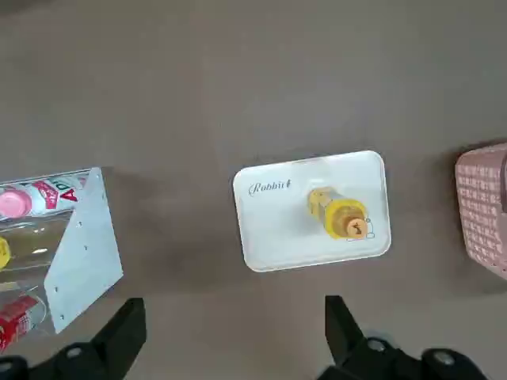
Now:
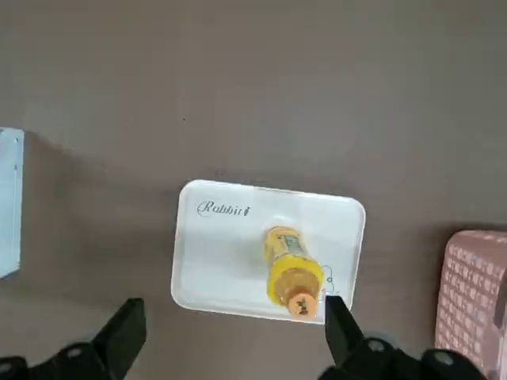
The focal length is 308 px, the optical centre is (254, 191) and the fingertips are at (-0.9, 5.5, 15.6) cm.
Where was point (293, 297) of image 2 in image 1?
[348, 223]
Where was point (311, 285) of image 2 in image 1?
[358, 214]
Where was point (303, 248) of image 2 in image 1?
[343, 195]
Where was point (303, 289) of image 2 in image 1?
[354, 217]
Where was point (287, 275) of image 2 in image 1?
[338, 213]
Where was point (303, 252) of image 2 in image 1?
[343, 197]
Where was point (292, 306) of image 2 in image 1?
[350, 230]
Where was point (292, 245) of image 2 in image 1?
[333, 195]
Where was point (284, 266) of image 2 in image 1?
[334, 207]
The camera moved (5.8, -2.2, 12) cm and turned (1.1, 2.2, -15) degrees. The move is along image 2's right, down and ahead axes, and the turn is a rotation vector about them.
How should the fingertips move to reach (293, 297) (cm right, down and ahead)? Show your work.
In image 1: (348, 223)
Lens distortion: small
Without the rotation = (348, 223) rotated by (-1.1, -2.2, 15) degrees = (323, 250)
Shift in y = 250 - 297 = -47 px
Pixels from centre = 250 - 191 = 59 px
Depth = (focal length * move down - pixels from centre * move ahead) / shift = (308 * (-2.2) - 59 * 12) / (-47) = (-677.6 - 708) / (-47) = -1385.6 / (-47) = 29.5 cm
Right of the camera = (x - centre x) * depth / focal length = (293 - 254) * 29.5 / 308 = 3.7 cm
Down from the camera = (y - centre y) * depth / focal length = (297 - 191) * 29.5 / 308 = 10.2 cm
From the fingertips = (right, down, depth) - fingertips = (3.7, 10.2, 29.5) - (-0.9, 5.5, 15.6) = (4.6, 4.7, 13.9) cm
Between the fingers? no
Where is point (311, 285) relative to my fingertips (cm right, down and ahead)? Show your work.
In image 1: (358, 214)
Lens distortion: small
Without the rotation = (358, 214) rotated by (-1.1, -2.2, 15) degrees = (335, 244)
Shift in y = 244 - 285 = -41 px
Pixels from centre = 244 - 191 = 53 px
Depth = (focal length * move down - pixels from centre * move ahead) / shift = (308 * (-2.2) - 53 * 12) / (-41) = (-677.6 - 636) / (-41) = -1313.6 / (-41) = 32.0 cm
Right of the camera = (x - centre x) * depth / focal length = (311 - 254) * 32.0 / 308 = 5.9 cm
Down from the camera = (y - centre y) * depth / focal length = (285 - 191) * 32.0 / 308 = 9.8 cm
From the fingertips = (right, down, depth) - fingertips = (5.9, 9.8, 32.0) - (-0.9, 5.5, 15.6) = (6.8, 4.3, 16.4) cm
Between the fingers? no
